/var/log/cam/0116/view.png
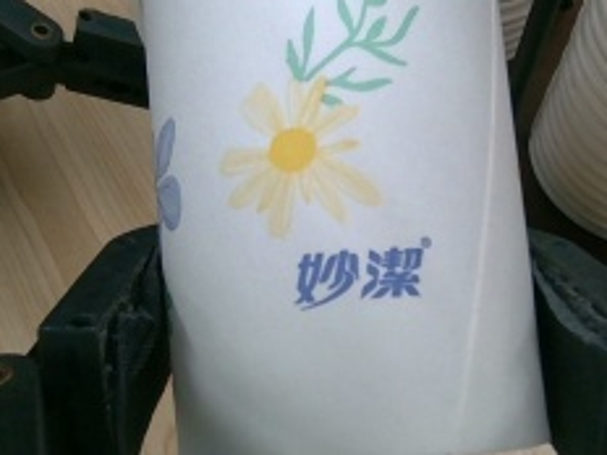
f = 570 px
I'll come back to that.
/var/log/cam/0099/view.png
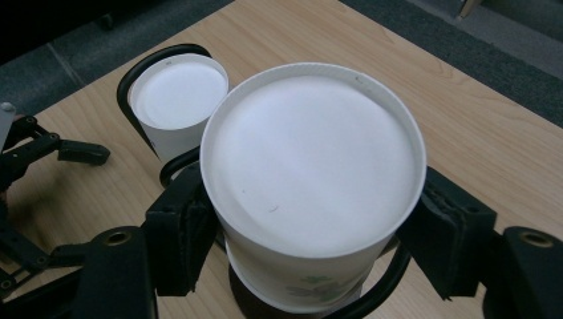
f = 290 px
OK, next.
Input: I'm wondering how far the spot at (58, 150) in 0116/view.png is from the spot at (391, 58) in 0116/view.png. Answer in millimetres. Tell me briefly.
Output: 197 millimetres or so.
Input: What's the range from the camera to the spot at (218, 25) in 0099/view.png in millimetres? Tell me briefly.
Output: 390 millimetres, roughly.
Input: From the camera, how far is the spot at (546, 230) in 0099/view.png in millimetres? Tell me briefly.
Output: Its depth is about 247 millimetres.
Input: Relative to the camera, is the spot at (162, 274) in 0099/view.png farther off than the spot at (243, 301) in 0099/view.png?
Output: No
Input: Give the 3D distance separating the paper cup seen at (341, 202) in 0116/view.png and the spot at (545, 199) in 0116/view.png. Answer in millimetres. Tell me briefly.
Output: The distance is about 138 millimetres.
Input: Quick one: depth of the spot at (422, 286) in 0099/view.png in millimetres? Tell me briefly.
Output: It's about 231 millimetres away.
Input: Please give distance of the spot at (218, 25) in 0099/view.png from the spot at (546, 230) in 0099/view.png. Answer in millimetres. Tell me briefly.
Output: Straight line: 421 millimetres.
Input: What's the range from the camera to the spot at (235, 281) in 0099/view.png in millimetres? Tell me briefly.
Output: Roughly 226 millimetres.
